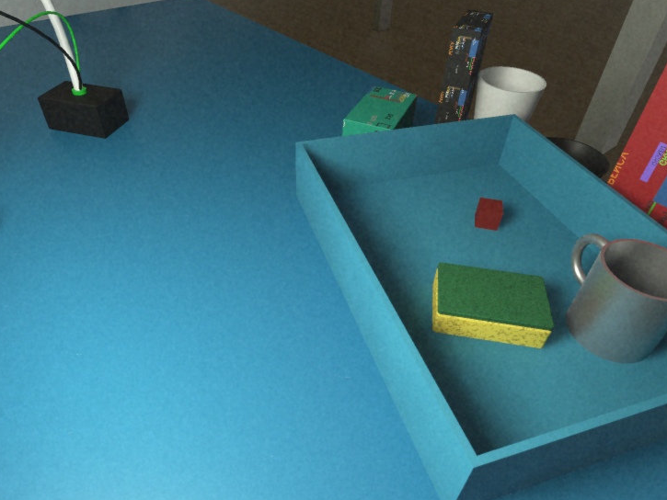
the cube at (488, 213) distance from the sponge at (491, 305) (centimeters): 15.7
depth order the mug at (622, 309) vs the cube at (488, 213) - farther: cube
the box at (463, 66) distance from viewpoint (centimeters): 62.5
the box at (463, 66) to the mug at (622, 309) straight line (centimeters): 36.8
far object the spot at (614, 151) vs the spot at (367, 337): spot at (614, 151)
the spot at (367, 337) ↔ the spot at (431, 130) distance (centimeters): 30.3
